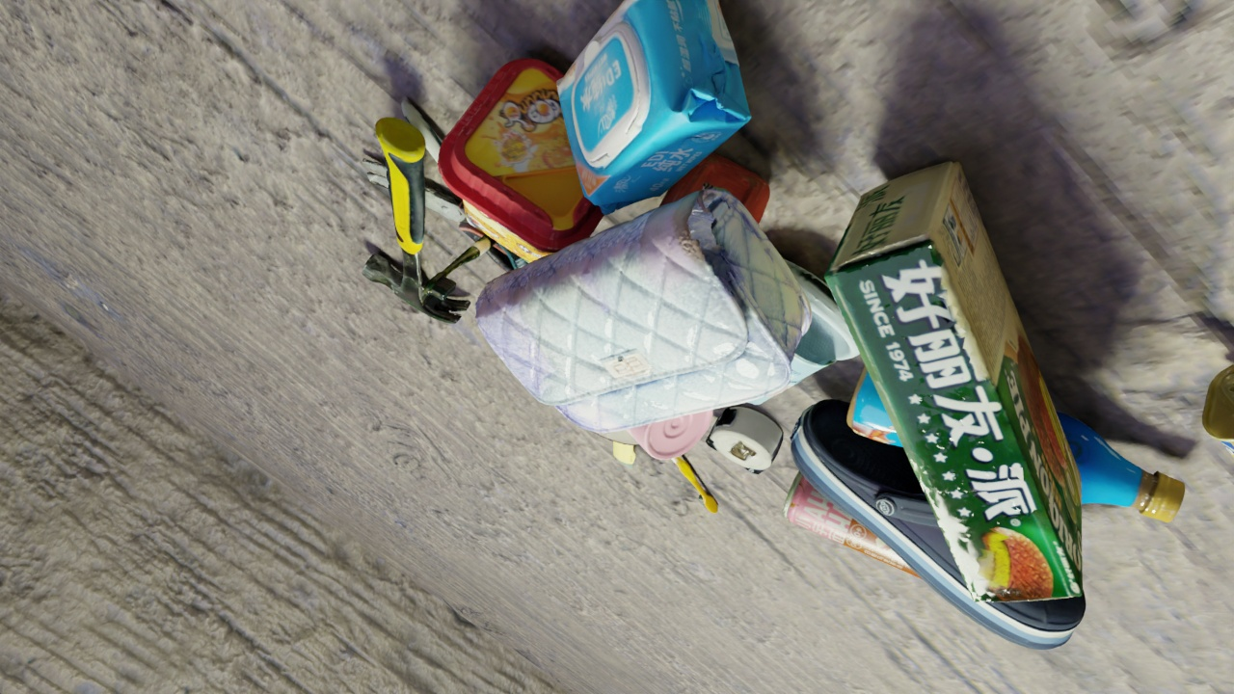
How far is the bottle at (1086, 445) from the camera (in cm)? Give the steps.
Edges: (854, 394), (1184, 491)
Real span parallel to the image plane ≈ 24.4 cm
Apparent span = √((1184 − 854)² + (491 − 394)²) = 344 px
Focal length ≈ 880 px
Depth = focal length × real span / apparent span = 880 × 24.4 / 344 = 62.4 cm
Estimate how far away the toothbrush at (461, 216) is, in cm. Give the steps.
Edges: (402, 98), (511, 269)
Real span parallel to the image plane ≈ 17.4 cm
Apparent span = √((511 − 402)² + (269 − 98)²) = 203 px
Depth = focal length × real span / apparent span = 880 × 17.4 / 203 = 75.4 cm
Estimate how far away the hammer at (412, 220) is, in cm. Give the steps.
Edges: (384, 117), (443, 322)
Real span parallel to the image plane ≈ 20.2 cm
Apparent span = √((443 − 384)² + (322 − 117)²) = 213 px
Depth = focal length × real span / apparent span = 880 × 20.2 / 213 = 83.5 cm
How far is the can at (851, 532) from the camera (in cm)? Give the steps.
Edges: (794, 478), (917, 576)
Real span parallel to the image plane ≈ 14.8 cm
Apparent span = √((917 − 794)² + (576 − 478)²) = 157 px
Depth = focal length × real span / apparent span = 880 × 14.8 / 157 = 83.0 cm
